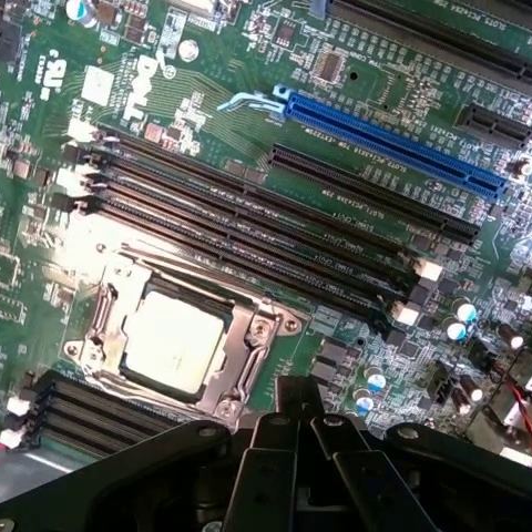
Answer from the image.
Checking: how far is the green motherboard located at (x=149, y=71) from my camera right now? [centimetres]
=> 17.7 centimetres.
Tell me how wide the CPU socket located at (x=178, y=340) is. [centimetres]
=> 8.2 centimetres.
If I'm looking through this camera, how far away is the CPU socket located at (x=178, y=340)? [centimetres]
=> 20.0 centimetres.
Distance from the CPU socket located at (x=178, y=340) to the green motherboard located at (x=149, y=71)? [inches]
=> 4.6 inches.
